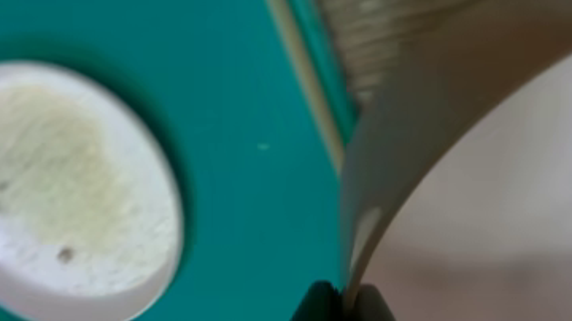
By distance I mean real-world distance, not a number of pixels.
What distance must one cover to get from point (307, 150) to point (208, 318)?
14.9cm

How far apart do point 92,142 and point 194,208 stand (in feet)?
0.253

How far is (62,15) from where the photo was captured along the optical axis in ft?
1.076

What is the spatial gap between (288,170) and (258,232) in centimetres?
5.0

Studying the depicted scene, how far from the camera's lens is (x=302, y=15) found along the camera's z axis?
288 millimetres

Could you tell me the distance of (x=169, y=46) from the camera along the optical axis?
317mm

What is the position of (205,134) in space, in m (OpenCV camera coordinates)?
(-0.049, -0.017, 0.331)

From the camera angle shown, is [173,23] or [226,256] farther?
[226,256]

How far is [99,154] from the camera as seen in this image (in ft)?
1.135

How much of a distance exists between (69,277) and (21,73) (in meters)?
0.150

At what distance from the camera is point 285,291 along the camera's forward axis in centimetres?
35.6

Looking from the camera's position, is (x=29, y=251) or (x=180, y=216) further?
(x=29, y=251)

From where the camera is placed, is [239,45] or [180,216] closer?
[239,45]

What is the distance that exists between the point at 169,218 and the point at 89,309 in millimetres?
99

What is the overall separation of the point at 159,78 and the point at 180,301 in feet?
0.522

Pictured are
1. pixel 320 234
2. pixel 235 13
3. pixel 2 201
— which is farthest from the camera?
pixel 2 201

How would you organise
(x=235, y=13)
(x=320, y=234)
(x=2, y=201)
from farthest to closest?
(x=2, y=201) > (x=320, y=234) > (x=235, y=13)

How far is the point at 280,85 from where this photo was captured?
0.307 meters

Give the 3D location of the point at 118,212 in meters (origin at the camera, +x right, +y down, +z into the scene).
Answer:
(-0.110, 0.034, 0.360)

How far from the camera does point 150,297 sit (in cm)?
36.5

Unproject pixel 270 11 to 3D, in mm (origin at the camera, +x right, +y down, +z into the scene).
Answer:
(-8, -85, 293)

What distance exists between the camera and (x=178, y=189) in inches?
13.50

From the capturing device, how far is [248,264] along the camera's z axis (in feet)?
1.166
